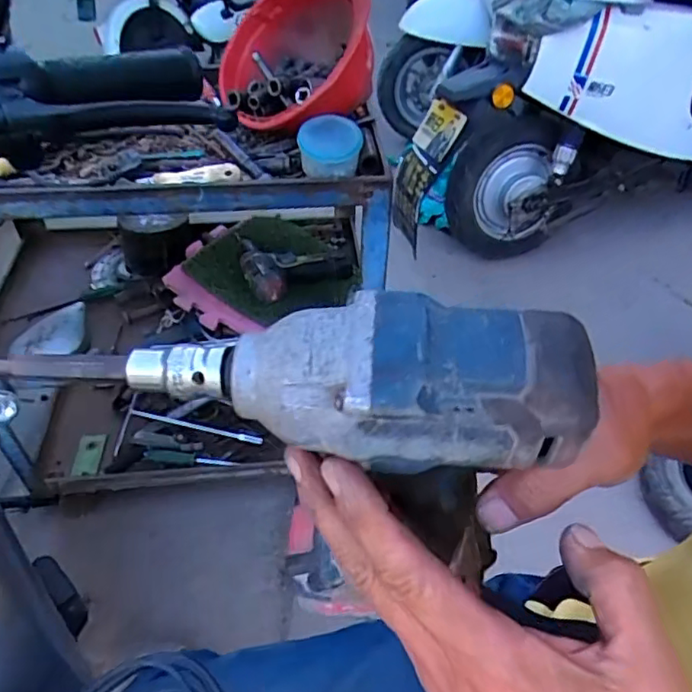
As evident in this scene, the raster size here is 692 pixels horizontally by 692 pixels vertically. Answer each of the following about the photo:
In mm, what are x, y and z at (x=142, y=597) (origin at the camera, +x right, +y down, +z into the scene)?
(-354, 438, 1043)

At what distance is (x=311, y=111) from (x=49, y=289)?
1.910ft

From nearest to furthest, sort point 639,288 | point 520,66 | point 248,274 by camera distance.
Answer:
point 248,274, point 520,66, point 639,288

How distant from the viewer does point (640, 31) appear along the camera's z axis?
1.322m

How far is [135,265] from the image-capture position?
3.528 ft

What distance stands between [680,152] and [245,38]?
1156 millimetres

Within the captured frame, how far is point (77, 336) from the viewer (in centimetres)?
93.6

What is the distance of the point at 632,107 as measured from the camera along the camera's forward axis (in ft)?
4.623

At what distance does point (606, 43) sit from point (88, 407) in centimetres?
133.4

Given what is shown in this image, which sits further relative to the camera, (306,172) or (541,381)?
(306,172)

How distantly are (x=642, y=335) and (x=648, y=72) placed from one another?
2.540ft

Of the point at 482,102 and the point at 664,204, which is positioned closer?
the point at 482,102

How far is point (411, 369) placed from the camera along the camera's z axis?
0.199 m

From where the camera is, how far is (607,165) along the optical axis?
150.3 cm

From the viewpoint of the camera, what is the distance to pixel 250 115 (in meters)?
0.796

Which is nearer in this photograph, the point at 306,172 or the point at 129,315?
the point at 306,172

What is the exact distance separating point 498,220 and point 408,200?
253mm

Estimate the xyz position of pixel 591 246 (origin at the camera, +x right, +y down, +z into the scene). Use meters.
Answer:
(0.681, -0.275, 1.657)

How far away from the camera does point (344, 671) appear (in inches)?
19.32

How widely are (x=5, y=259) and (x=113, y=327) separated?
2.273 ft

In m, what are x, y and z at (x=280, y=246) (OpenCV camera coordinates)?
(-0.119, -0.180, 1.083)

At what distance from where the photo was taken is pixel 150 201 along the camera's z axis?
2.316 ft

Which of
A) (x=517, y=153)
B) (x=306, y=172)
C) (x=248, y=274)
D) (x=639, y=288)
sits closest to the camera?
(x=306, y=172)
